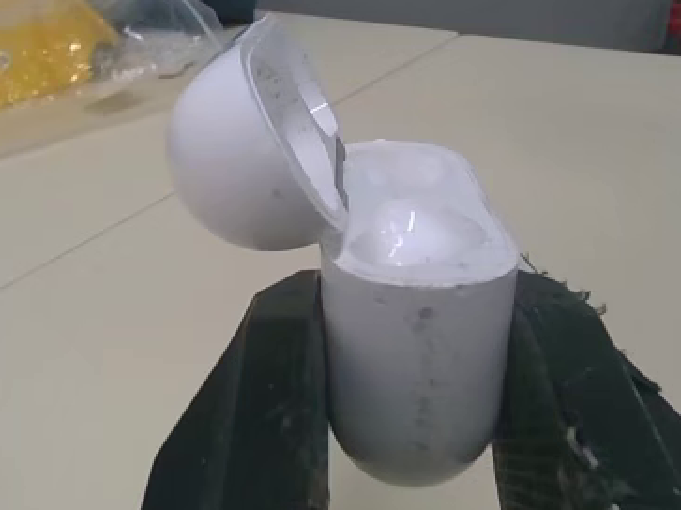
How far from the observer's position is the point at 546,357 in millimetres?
69

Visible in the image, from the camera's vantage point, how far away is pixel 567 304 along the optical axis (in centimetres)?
7.7

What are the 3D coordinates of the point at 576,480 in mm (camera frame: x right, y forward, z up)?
(20, 61, -19)

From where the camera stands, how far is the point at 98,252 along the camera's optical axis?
0.329m

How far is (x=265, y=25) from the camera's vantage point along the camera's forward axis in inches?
3.40

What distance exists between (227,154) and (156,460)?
0.030 meters

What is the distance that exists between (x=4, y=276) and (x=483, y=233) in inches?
11.19

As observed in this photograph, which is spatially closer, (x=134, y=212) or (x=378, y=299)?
(x=378, y=299)

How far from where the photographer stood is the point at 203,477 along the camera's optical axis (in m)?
0.063

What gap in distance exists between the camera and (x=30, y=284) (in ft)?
1.005

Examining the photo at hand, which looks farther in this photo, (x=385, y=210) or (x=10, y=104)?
(x=10, y=104)

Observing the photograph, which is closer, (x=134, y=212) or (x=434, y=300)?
(x=434, y=300)

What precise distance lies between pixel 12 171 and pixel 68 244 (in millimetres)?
111

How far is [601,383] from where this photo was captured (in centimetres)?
6.7

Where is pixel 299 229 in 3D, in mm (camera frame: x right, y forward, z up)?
(-4, 78, 3)

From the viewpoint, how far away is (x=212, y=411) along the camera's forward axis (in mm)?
67

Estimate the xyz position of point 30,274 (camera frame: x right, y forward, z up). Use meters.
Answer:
(-0.133, 0.314, -0.009)

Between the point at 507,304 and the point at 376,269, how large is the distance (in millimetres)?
14

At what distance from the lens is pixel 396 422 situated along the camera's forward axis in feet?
0.253

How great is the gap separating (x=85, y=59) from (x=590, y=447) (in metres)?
0.511
